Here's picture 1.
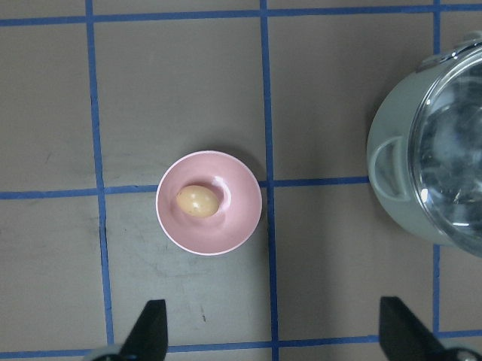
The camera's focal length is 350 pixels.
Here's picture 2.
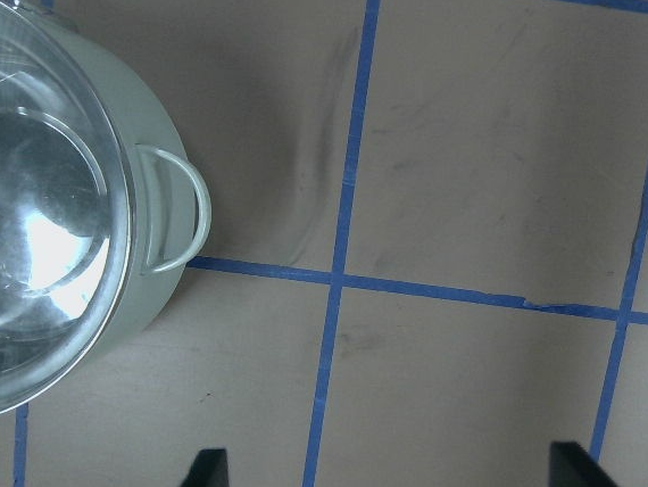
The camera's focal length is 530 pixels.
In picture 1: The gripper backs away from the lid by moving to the left.
